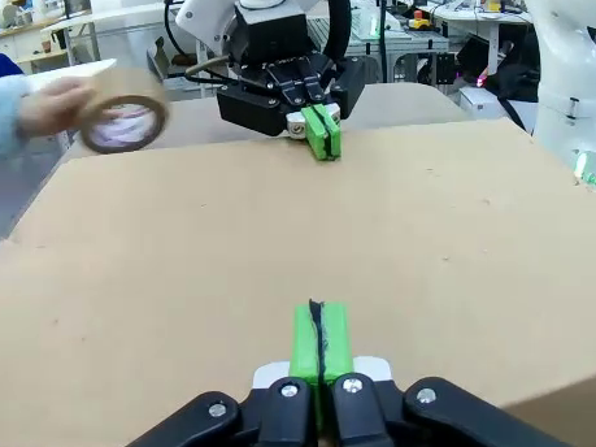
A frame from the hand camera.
point-to-point distance the spot at pixel (x=558, y=416)–the spot at pixel (x=381, y=230) (cm)	12
far object the spot at pixel (x=146, y=260) vs the spot at pixel (x=3, y=328)	spot at pixel (x=146, y=260)
camera-to-spot at pixel (x=558, y=416) distance (cm)	15
nearest pick (the spot at pixel (x=381, y=230), the spot at pixel (x=283, y=355))	spot at pixel (x=283, y=355)
direct distance the spot at pixel (x=146, y=260)–the spot at pixel (x=283, y=355) (cm)	10
nearest to cam (the spot at pixel (x=277, y=11)|the spot at pixel (x=22, y=4))	spot at pixel (x=277, y=11)
straight-line distance the spot at pixel (x=22, y=4) to the spot at pixel (x=277, y=11) (cm)	481
